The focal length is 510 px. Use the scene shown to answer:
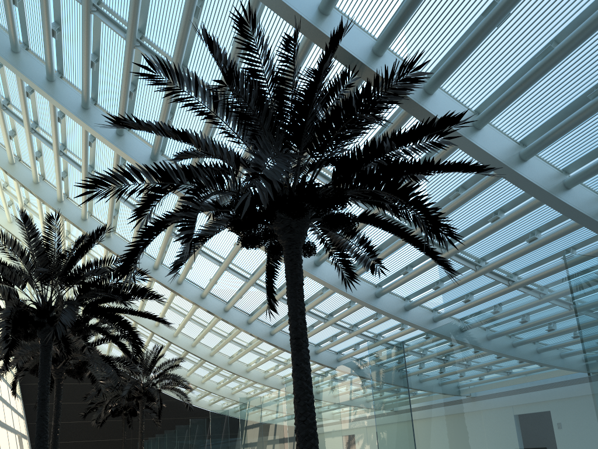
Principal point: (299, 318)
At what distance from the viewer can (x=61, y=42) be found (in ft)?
36.7

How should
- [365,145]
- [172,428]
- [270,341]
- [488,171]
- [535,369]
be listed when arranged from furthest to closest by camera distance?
[172,428], [270,341], [365,145], [488,171], [535,369]

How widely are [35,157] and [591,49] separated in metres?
15.1

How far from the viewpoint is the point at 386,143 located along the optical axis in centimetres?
659

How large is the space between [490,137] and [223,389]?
2441cm

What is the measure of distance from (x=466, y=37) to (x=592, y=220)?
3688 mm

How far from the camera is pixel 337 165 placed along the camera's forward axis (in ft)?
23.0

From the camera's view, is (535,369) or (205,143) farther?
(205,143)

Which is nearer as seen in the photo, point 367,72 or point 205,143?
point 205,143

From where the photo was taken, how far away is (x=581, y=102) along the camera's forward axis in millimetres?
7413

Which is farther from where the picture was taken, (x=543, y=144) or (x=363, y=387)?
(x=543, y=144)

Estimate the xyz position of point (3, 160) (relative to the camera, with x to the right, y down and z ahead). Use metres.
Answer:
(-9.81, -5.28, 16.93)

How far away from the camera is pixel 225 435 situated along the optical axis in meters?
13.7

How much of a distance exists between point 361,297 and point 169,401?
2487 cm

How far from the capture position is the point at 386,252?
11.8m

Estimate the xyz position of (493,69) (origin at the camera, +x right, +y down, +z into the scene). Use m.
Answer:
(10.58, -13.56, 27.65)

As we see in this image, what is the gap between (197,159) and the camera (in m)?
11.5

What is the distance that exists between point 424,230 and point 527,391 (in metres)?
2.21

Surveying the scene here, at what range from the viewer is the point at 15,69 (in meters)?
11.7

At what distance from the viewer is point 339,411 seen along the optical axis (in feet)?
25.9

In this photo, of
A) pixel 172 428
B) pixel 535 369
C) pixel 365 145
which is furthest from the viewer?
pixel 172 428

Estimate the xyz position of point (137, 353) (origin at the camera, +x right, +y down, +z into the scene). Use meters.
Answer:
(-3.42, 0.72, 10.78)

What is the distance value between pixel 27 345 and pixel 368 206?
10326 millimetres
